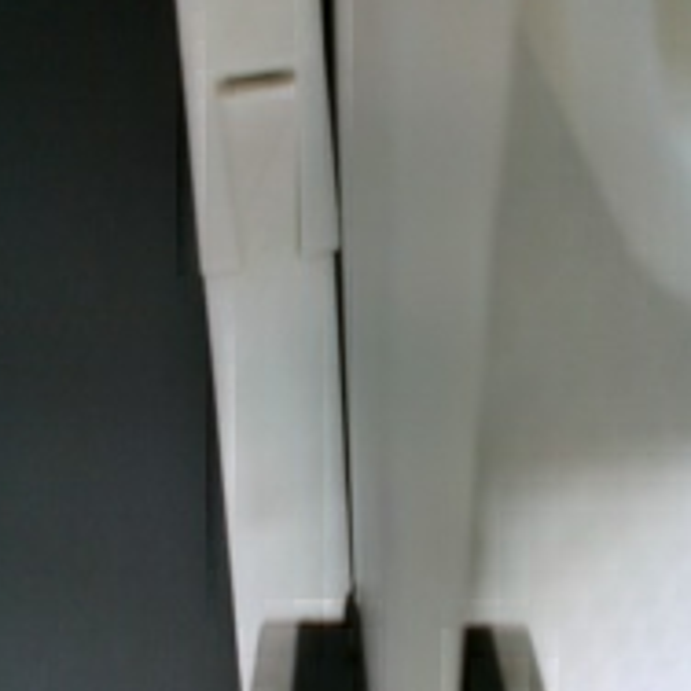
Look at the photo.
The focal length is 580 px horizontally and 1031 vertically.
### Is the spot at (31, 630) set back farther from the camera than the spot at (328, 516)?
Yes

### Is the spot at (200, 115) set back farther from the camera than the spot at (163, 483)?
No

### Is the spot at (38, 387) set back farther from the camera than the spot at (295, 262)?
Yes

### I want to know how far the spot at (137, 369) is from the camera. I need it in inches. Leave out the unit.
4.6

### Give me the direct distance from the spot at (295, 262) to the spot at (31, 630). I need it in inches. Leave out the unit.
3.0

